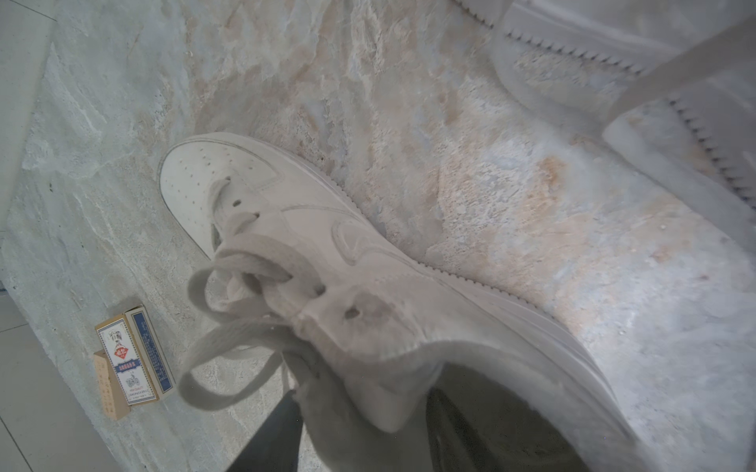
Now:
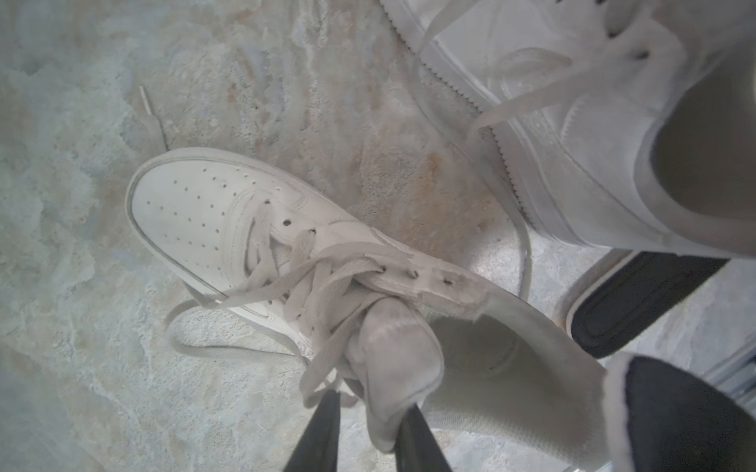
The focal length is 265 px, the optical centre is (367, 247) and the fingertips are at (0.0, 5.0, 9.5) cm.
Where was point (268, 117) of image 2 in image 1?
[333, 165]
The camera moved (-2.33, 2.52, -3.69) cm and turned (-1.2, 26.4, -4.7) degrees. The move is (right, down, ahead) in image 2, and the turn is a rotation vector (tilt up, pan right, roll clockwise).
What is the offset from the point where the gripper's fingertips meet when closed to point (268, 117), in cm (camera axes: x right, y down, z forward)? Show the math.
Match in image 1: (333, 165)
Lens distortion: small
With the camera's turn undone = (333, 165) rotated by (1.2, -26.4, 4.7) degrees = (199, 134)
Parallax in x = 199 − 268 = -69 px
Pixels from centre = 199 − 367 = -168 px
Depth = (focal length × move right − pixels from centre × move ahead) ÷ parallax = (265 × (-2.33) − (-168) × (-3.69)) ÷ (-69) = (-617.45 − 619.92) ÷ (-69) = -1237.37 ÷ (-69) = 17.9 cm
Right of the camera ≈ -6.7 cm
Down from the camera ≈ -8.3 cm
Offset = (right, down, depth) − fingertips = (-6.7, -8.3, 17.9) − (0.0, 5.0, 9.5) = (-6.7, -13.3, 8.4) cm
Between the fingers? no
